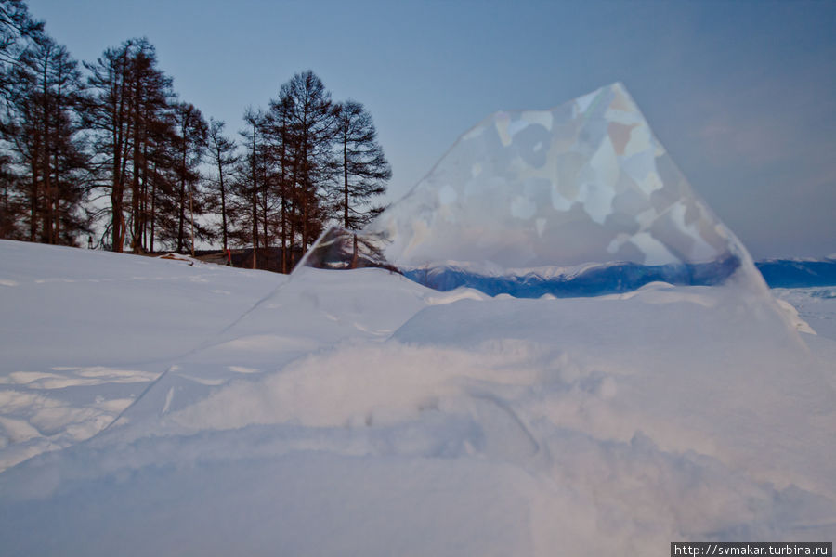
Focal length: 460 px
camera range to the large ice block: 42 cm
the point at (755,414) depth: 29 cm
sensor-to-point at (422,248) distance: 46 cm
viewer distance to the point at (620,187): 41 cm
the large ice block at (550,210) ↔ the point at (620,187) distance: 6 cm
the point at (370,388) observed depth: 34 cm
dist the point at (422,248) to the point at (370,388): 17 cm
